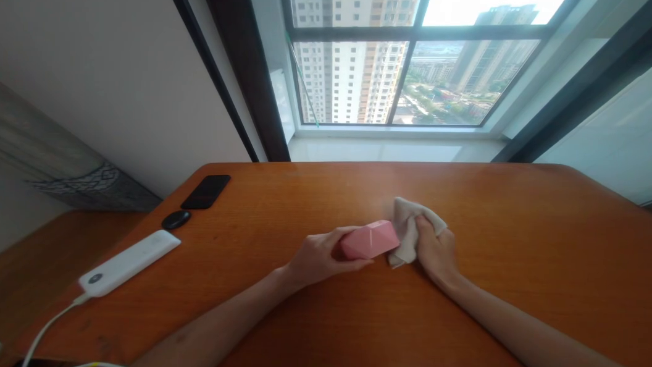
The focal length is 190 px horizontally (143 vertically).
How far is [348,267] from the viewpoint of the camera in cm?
29.9

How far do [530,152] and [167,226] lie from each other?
46.59 inches

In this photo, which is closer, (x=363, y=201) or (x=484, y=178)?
(x=363, y=201)

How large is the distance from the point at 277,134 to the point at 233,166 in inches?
8.55

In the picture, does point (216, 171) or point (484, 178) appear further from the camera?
point (216, 171)

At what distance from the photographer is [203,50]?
1.317ft

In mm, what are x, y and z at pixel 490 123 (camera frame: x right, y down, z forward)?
(1719, -820, 1947)

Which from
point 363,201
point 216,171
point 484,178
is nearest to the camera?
point 363,201

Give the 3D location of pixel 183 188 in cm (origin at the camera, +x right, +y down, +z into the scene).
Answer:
(-42.4, 2.0, 57.7)

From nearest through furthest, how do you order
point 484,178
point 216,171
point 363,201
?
point 363,201 → point 484,178 → point 216,171

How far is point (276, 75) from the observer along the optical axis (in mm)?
1576

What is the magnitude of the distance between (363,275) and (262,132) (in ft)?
2.103

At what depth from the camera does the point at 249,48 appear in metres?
0.484

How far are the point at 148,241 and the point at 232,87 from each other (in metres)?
0.526

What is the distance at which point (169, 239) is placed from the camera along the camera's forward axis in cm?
42.4

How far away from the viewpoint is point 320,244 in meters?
0.304

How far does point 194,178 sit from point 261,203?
28.8cm

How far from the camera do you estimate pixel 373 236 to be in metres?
0.305

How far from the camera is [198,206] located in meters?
0.515

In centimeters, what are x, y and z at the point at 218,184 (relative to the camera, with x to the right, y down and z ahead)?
(-32.5, 0.4, 58.5)

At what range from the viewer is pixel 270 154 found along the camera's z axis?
29.92 inches

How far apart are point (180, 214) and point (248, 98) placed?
0.473 m
